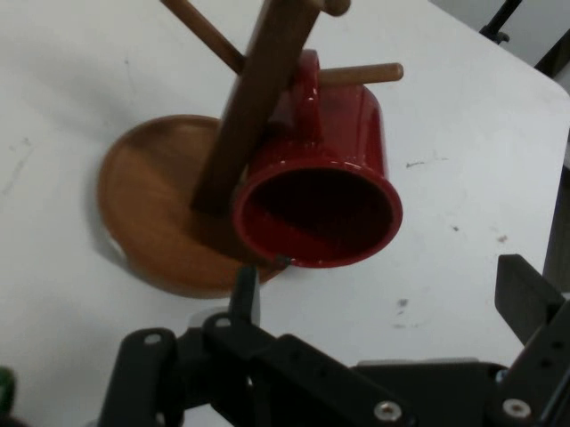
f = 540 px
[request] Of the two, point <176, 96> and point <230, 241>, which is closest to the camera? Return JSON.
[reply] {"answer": "point <230, 241>"}
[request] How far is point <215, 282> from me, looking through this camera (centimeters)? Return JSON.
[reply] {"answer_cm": 34.8}
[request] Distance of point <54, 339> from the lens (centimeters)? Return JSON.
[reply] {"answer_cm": 31.1}
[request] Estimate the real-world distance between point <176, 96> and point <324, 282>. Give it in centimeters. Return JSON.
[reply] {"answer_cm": 19.3}
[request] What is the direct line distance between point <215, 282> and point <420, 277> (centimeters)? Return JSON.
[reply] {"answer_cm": 17.1}
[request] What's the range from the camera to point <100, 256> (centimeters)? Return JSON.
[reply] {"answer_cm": 34.7}
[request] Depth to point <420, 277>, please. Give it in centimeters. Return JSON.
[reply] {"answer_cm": 42.6}
